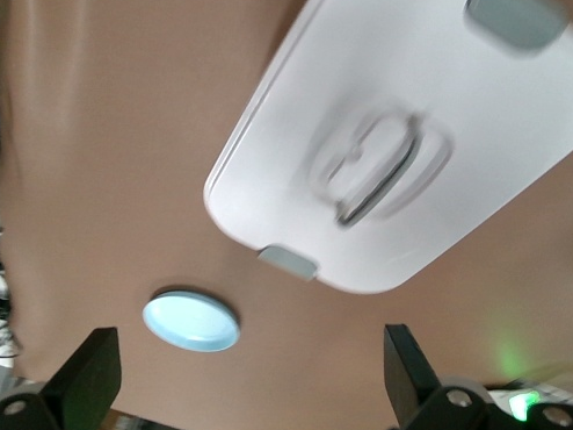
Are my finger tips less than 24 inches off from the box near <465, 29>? Yes.
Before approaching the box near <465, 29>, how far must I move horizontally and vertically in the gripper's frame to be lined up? 5.4 inches to the right; 5.4 inches up.
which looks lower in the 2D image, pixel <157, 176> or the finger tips The finger tips.
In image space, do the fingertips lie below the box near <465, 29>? Yes.
